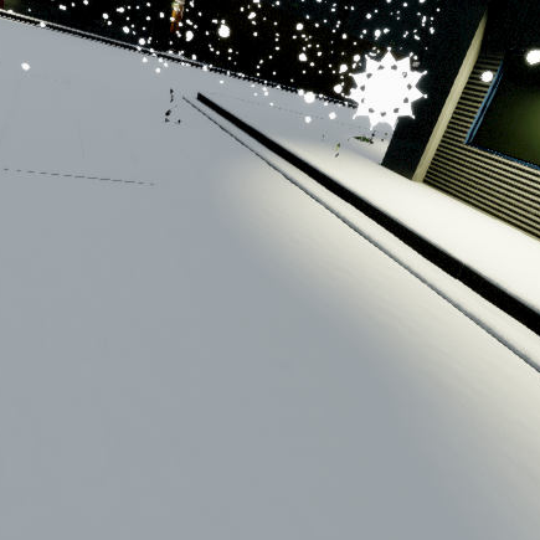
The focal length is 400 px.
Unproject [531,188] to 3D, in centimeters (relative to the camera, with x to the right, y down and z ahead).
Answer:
(377, -120, 576)

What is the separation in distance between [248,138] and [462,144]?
387 cm

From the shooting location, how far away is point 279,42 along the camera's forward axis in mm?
29312

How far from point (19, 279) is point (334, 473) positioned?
1992 millimetres

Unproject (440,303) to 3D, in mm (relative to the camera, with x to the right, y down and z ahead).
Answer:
(1503, 281, 3603)

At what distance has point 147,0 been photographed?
23785 mm

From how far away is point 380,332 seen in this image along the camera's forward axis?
2935 millimetres

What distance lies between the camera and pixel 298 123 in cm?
1059

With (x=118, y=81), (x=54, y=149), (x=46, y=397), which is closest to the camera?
(x=46, y=397)

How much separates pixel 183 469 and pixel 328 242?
2.93 m

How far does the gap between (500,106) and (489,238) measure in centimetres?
265

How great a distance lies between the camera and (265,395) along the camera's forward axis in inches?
81.8

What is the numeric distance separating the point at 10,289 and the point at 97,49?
20.2m

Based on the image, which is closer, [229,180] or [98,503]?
[98,503]

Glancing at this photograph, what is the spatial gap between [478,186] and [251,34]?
2744 cm

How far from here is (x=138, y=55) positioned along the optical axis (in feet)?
70.3

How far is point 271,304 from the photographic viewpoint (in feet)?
9.27

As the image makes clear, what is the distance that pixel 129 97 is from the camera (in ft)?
28.6

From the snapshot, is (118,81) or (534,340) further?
(118,81)

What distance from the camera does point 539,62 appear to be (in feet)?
18.8

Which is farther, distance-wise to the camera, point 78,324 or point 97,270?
point 97,270

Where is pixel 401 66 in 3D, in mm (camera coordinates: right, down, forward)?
(323, -504, 950)

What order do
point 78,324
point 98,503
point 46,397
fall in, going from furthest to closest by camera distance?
point 78,324 → point 46,397 → point 98,503
